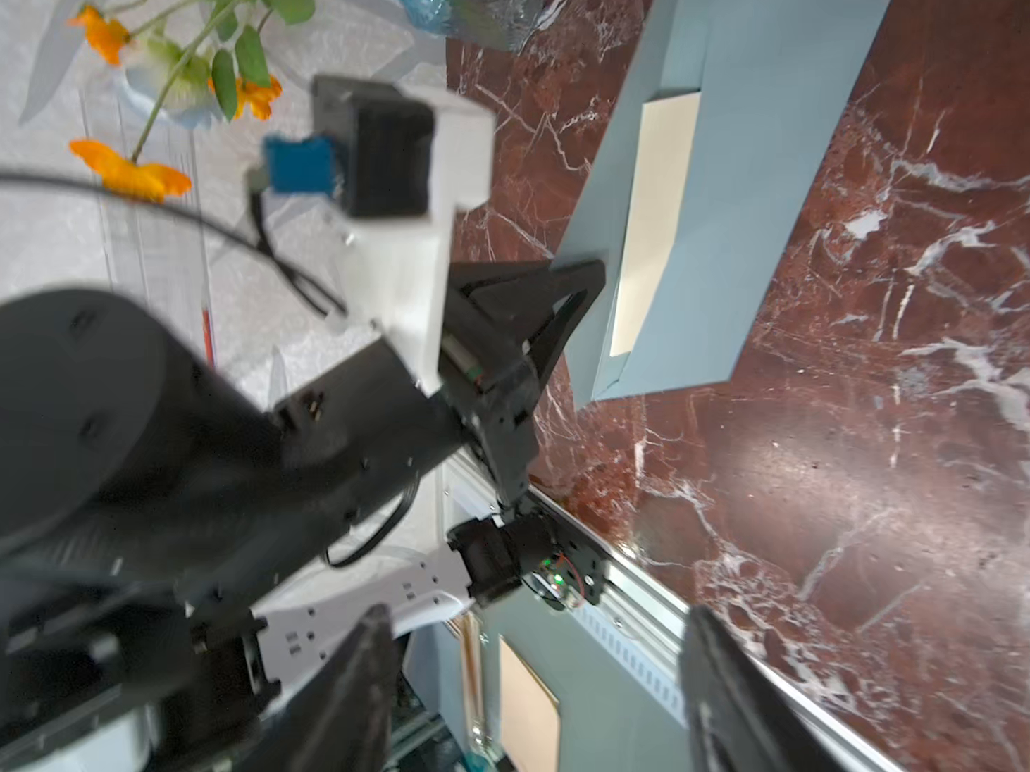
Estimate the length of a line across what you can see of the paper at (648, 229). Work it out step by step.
True size ≈ 12.7 cm
Opposite edges: (626, 352), (672, 97)
Apparent size = √((672 − 626)² + (352 − 97)²) = 259 px
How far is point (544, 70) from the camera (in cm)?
50.6
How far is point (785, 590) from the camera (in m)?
0.378
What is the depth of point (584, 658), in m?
0.599
